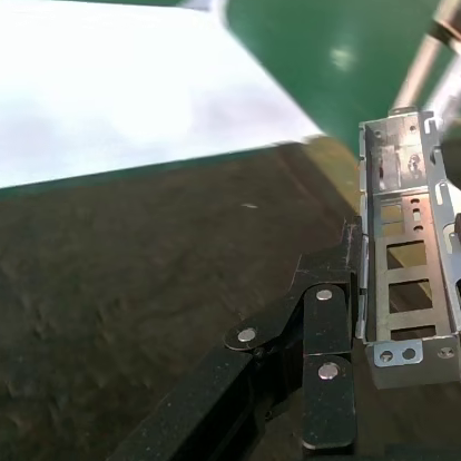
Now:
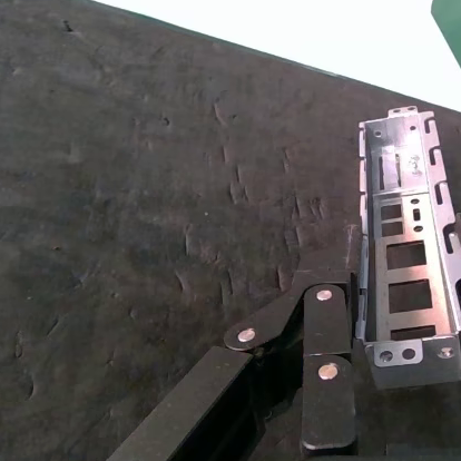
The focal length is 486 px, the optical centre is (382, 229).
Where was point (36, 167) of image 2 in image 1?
out of view
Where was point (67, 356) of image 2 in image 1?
out of view
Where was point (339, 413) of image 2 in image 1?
on the gripper
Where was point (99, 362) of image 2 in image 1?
out of view
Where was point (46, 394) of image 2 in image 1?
out of view
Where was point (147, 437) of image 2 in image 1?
on the gripper
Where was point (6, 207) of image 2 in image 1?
out of view
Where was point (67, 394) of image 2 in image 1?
out of view
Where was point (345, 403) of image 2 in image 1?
on the gripper
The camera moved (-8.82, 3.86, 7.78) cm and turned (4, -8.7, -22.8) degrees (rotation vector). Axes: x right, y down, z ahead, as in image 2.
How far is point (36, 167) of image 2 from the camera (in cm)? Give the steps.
In image 1: out of view, so can't triangulate
Depth by eye ≈ 14.8 cm
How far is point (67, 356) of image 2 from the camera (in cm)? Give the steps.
In image 1: out of view, so can't triangulate
Depth by eye ≈ 12.4 cm
